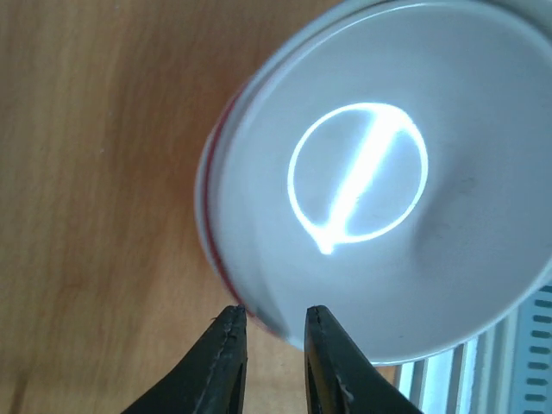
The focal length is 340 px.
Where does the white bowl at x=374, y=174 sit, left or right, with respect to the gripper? Measured against the claw, the white bowl lies right.
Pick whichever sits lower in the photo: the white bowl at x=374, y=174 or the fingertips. The fingertips are lower in the photo.
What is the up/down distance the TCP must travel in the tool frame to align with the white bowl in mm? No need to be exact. For the arm to point straight at the white bowl, its up/down shift in the gripper's own frame is 28 mm up.
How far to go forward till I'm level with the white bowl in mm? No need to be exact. The forward distance from the fingertips along the approach axis to the white bowl is 46 mm.
